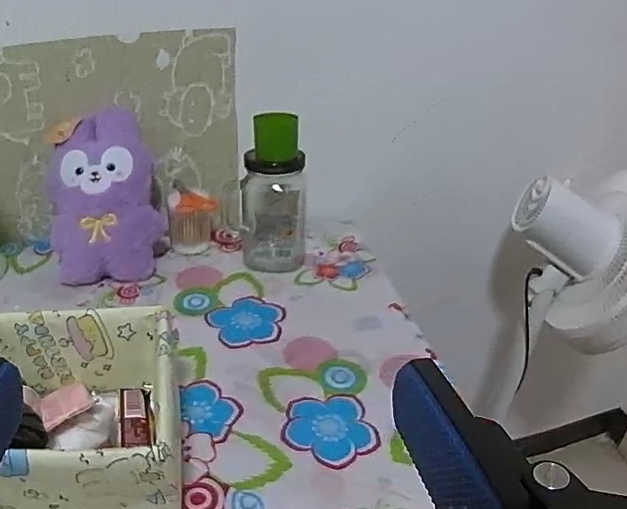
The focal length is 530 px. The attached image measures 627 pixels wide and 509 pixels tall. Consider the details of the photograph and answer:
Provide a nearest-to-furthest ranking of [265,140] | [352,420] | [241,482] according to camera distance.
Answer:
1. [241,482]
2. [352,420]
3. [265,140]

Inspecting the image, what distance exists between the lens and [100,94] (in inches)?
25.33

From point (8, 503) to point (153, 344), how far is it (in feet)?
0.575

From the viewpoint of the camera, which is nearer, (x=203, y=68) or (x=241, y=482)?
(x=241, y=482)

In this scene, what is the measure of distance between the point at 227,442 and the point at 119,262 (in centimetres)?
29.0

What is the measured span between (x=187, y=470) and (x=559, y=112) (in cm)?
78.5

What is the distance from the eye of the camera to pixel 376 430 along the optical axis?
43.1cm

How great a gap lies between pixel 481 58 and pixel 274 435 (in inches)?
24.29

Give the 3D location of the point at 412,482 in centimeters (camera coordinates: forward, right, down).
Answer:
(38.0, 8.2, 17.3)

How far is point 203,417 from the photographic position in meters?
0.431

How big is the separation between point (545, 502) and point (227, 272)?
591mm

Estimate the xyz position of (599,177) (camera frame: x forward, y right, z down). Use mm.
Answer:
(899, 547, -133)

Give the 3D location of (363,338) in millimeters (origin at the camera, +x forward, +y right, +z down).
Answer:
(542, 52, 86)

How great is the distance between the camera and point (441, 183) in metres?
0.822

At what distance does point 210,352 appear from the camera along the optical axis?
511mm

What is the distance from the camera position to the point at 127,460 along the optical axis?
27.0cm

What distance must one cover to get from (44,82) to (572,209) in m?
0.747

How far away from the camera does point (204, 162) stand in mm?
720

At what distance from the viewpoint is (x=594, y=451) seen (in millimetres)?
1298

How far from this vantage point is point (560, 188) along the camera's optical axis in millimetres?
701

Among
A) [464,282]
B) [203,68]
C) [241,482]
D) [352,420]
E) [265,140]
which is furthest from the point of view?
[464,282]

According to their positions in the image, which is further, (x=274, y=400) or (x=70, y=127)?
(x=70, y=127)

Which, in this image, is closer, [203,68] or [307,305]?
[307,305]
